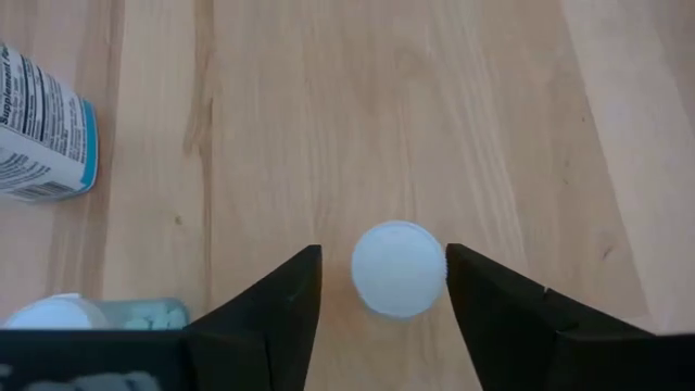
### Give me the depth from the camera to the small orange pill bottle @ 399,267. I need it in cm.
9.3cm

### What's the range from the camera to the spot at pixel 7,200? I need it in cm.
16.0cm

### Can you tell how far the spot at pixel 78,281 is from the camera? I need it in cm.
15.1cm

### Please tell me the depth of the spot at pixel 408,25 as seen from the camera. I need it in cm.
18.5cm

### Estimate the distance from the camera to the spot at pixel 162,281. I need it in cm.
15.2cm

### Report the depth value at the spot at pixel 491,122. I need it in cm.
17.1cm

